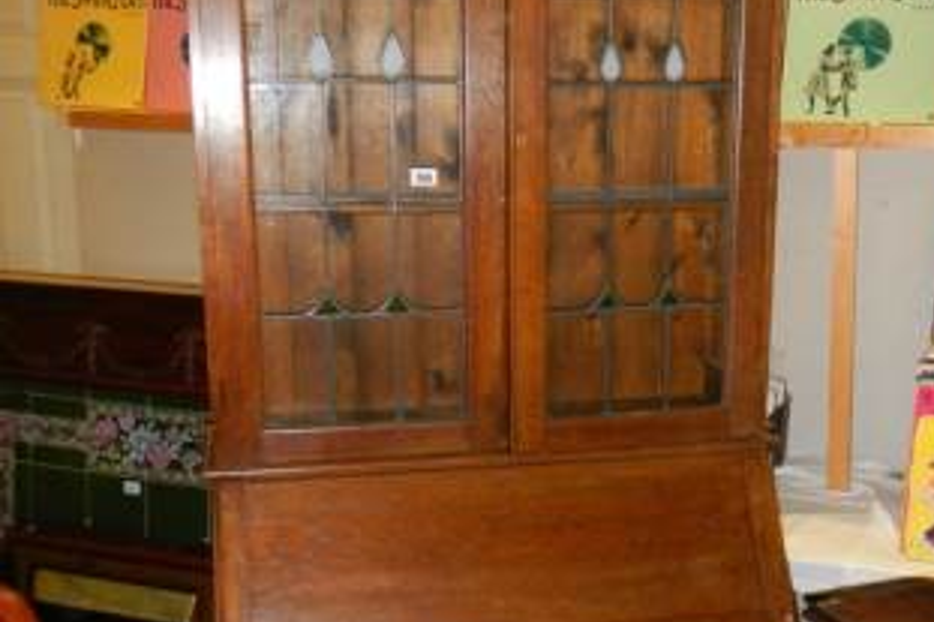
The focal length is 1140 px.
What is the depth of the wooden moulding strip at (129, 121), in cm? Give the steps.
Edge pixels: (66, 120), (191, 122)
Real size ≈ 27.9 cm
Apparent size = √((191 - 66)² + (122 - 120)²) = 125 px
Distance from the camera = focal length · real size / apparent size = 1140 · 27.9 / 125 = 254.4 cm
